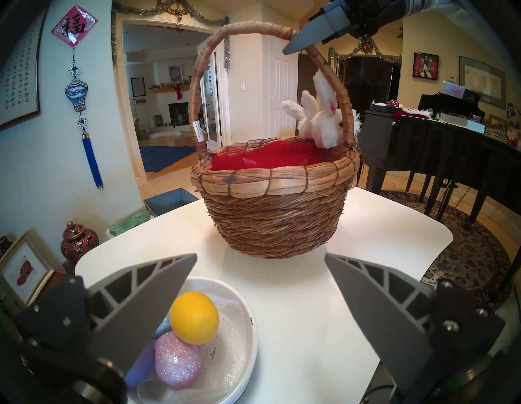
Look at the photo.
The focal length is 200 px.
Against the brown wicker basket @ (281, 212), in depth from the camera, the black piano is farther.
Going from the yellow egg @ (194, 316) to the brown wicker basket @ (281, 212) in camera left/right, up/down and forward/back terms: 3.0 inches right, 3.2 inches up and 2.6 inches forward.
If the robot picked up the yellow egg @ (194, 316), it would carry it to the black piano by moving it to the right in the frame.
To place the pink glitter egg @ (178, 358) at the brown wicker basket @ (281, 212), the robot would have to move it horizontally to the right in the image.
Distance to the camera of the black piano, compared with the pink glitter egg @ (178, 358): farther.
